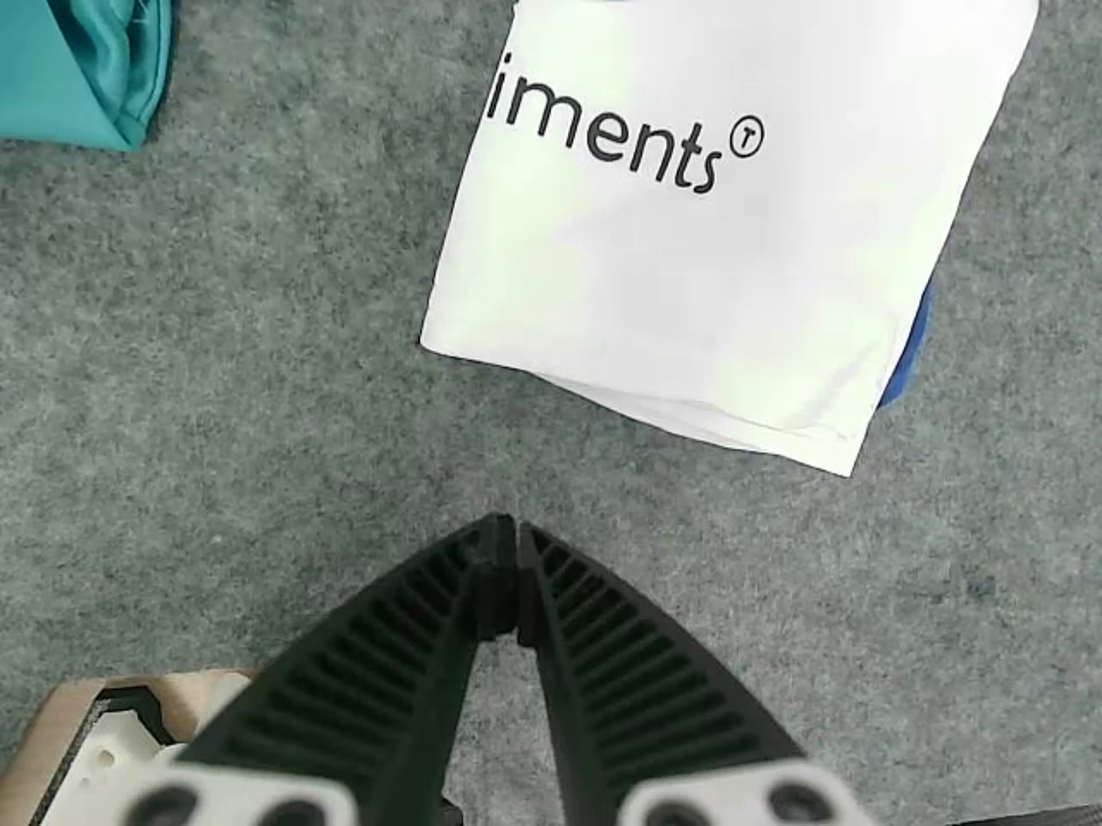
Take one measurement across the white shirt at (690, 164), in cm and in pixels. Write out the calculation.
Physical span ≈ 13.9 cm
Edge pixels: (486, 99), (942, 245)
Span in the image = √((942 − 486)² + (245 − 99)²) = 479 px
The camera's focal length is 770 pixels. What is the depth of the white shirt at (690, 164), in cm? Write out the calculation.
Depth = focal length × physical span ÷ span in the image = 770 × 13.9 ÷ 479 = 22.3 cm
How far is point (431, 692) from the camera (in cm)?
9.3
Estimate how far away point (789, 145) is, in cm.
22.9
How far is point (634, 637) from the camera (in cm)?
10.4
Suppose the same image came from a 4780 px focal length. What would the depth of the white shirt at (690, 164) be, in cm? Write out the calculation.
Depth = focal length × physical span ÷ span in the image = 4780 × 13.9 ÷ 479 = 138.7 cm
